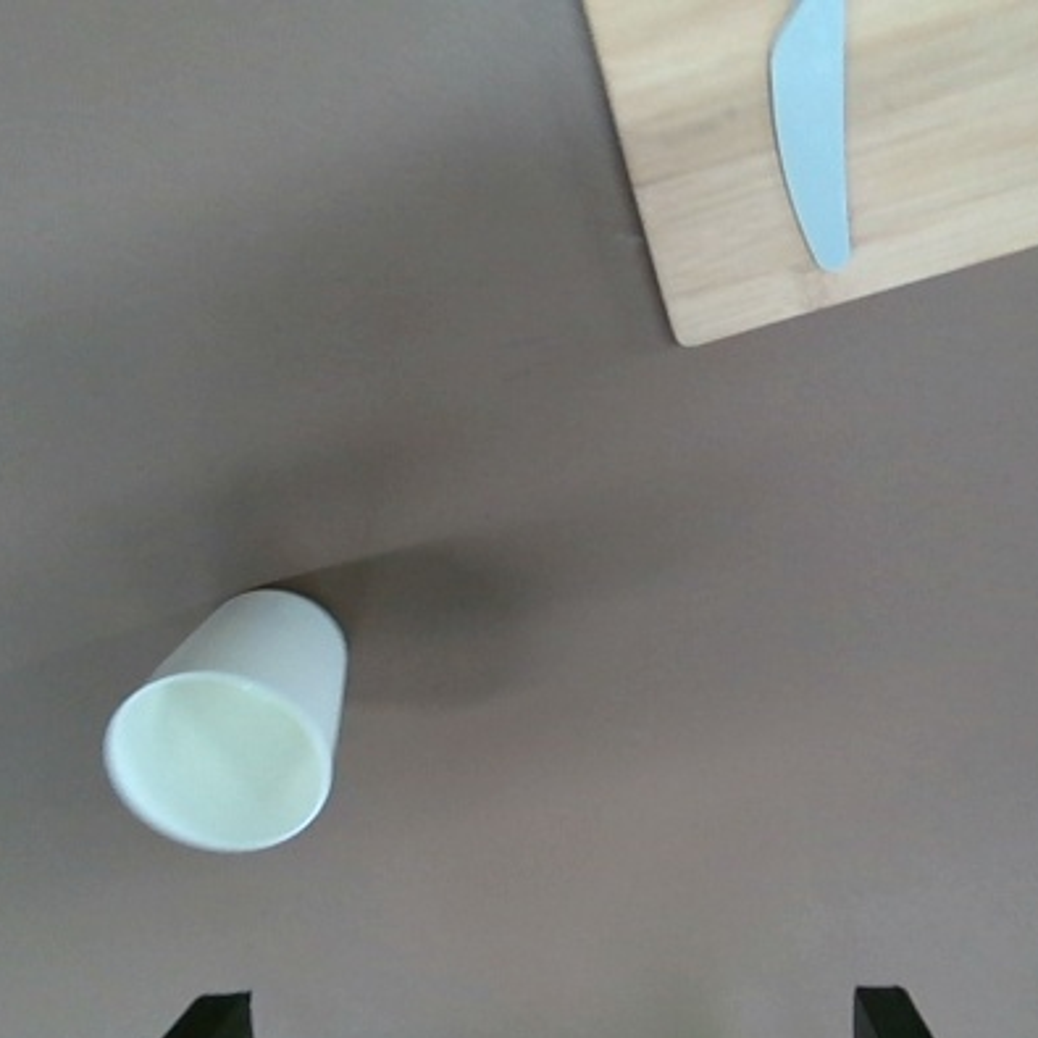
I'm wondering whether the cup is less wide than 40 millimetres. Return a boolean.
Answer:
False
